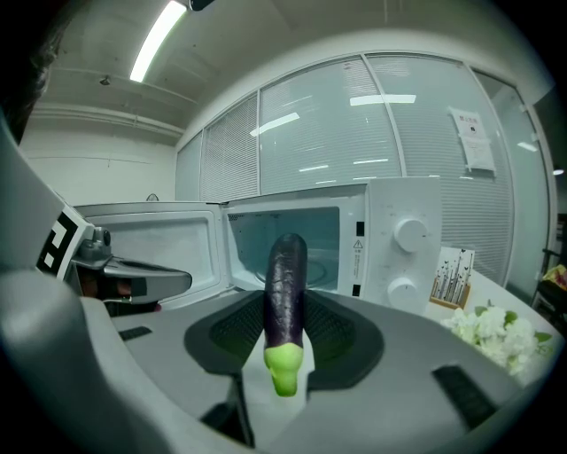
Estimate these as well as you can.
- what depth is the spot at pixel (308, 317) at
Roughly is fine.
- 0.10 m.
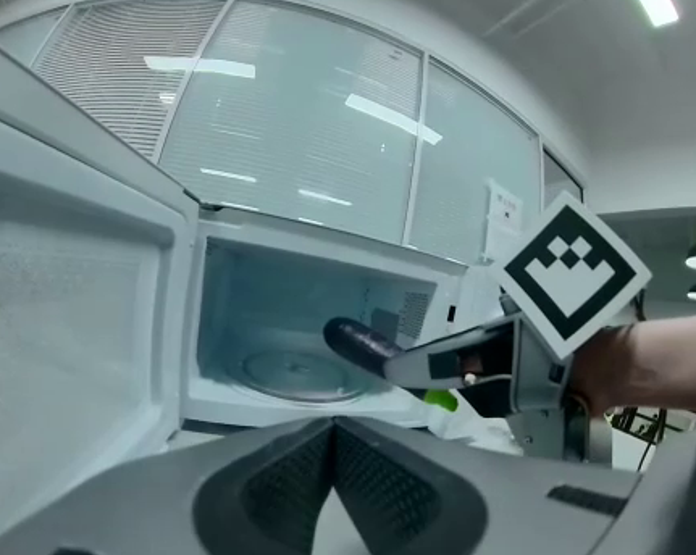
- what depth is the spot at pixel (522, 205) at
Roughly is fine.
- 1.41 m.
